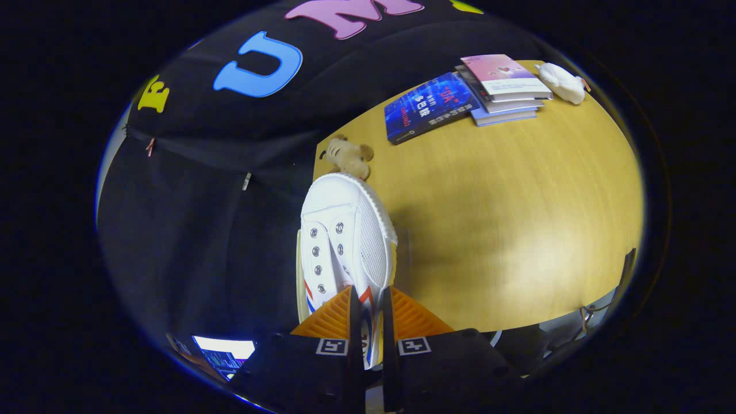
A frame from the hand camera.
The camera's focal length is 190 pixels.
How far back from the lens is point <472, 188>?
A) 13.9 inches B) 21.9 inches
A) 13.9 inches
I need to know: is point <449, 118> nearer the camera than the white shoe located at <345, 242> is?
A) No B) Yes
A) No
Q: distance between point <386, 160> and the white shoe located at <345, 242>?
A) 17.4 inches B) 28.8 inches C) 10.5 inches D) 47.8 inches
A) 17.4 inches
